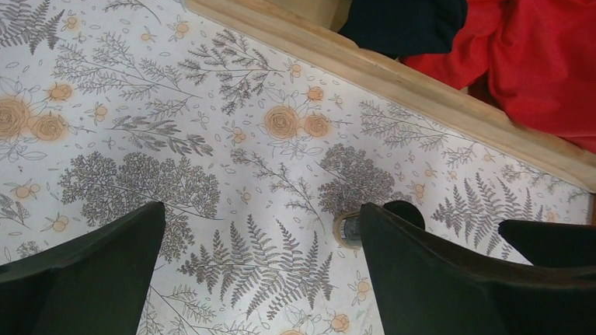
Is the wooden tray seen at (x=297, y=33) right of the gripper or left of it?
From what I can see, right.
How far is it, along the gripper's heading, from the fingertips to the wooden tray seen at (x=297, y=33)?
26cm more.
